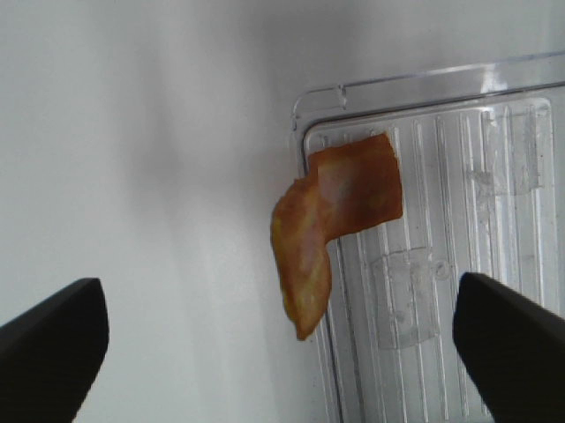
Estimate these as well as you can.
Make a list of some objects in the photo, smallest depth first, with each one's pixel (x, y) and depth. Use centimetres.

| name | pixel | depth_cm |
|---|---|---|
| orange-brown food piece | [352, 187] | 21.2 |
| clear plastic tray | [479, 149] | 21.7 |

